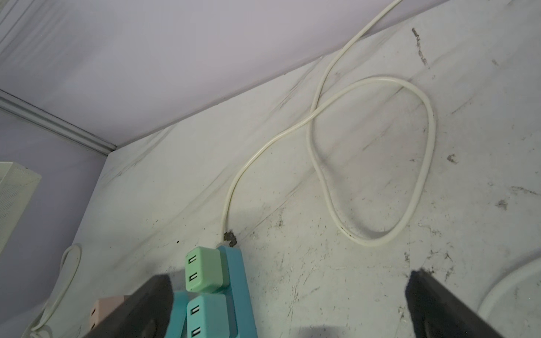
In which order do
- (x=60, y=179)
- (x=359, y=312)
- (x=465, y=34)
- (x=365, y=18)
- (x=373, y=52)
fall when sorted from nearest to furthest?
(x=359, y=312)
(x=465, y=34)
(x=373, y=52)
(x=365, y=18)
(x=60, y=179)

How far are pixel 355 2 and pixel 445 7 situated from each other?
4.98 inches

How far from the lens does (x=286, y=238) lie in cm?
33.1

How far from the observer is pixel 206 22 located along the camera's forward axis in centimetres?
41.7

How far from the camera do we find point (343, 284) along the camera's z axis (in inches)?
10.71

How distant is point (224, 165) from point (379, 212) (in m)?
0.276

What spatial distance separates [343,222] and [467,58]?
0.784 feet

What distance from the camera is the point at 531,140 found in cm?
21.8

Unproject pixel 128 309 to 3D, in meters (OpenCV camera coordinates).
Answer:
(-0.044, 0.040, 0.085)

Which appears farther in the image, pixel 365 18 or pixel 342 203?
pixel 365 18

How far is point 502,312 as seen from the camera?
197mm

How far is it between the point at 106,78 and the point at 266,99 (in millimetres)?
371

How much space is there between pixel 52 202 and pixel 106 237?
0.750ft

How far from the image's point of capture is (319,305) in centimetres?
27.9

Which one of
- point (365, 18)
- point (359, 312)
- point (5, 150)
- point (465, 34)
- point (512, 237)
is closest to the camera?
point (512, 237)

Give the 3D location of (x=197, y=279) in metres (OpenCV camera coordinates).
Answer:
(-0.076, 0.109, 0.286)

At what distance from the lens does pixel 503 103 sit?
24.0cm

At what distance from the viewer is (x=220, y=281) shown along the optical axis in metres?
0.304

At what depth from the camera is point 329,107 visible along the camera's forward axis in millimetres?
368

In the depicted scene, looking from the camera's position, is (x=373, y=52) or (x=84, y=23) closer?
(x=373, y=52)

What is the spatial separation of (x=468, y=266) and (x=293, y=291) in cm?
17.7

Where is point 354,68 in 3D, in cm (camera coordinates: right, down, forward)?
(13.1, -14.7, 36.7)

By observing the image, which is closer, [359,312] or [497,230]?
[497,230]
